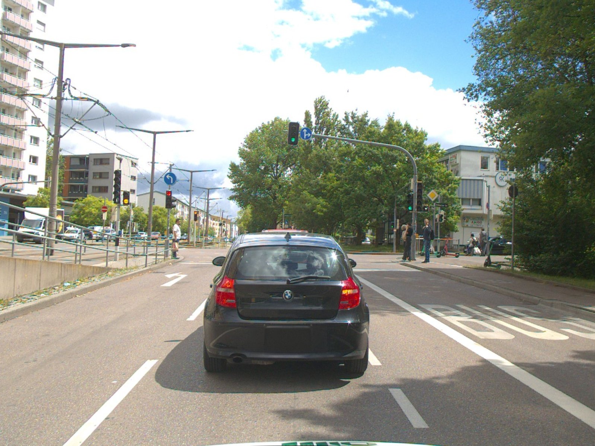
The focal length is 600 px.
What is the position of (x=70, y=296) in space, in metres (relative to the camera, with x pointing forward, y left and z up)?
(12.04, 4.55, -1.39)

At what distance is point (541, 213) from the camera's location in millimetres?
20078

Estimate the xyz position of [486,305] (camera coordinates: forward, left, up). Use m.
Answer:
(12.35, -3.88, -1.62)

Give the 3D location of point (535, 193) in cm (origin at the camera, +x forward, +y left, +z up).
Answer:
(2092, -830, 100)

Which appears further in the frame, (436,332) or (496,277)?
(496,277)

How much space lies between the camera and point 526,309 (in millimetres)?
11801

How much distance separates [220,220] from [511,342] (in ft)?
192

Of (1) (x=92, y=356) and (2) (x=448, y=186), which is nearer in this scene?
(1) (x=92, y=356)

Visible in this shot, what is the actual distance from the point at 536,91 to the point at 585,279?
221 inches

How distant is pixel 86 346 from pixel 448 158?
61.2 metres

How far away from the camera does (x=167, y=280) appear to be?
55.4 feet

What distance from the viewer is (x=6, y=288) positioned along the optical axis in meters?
10.5

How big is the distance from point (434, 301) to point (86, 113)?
21.0 m

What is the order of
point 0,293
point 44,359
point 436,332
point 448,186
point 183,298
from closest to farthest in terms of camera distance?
1. point 44,359
2. point 436,332
3. point 0,293
4. point 183,298
5. point 448,186

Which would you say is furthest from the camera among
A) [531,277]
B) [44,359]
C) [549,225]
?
[549,225]

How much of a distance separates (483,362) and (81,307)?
7396 mm

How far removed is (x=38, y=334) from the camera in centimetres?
824

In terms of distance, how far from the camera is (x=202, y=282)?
54.5 ft

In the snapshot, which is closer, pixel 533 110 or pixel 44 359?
pixel 44 359

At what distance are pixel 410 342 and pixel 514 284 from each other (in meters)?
8.80

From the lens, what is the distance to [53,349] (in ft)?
24.0

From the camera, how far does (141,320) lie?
31.3 feet

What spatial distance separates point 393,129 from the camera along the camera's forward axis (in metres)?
58.3
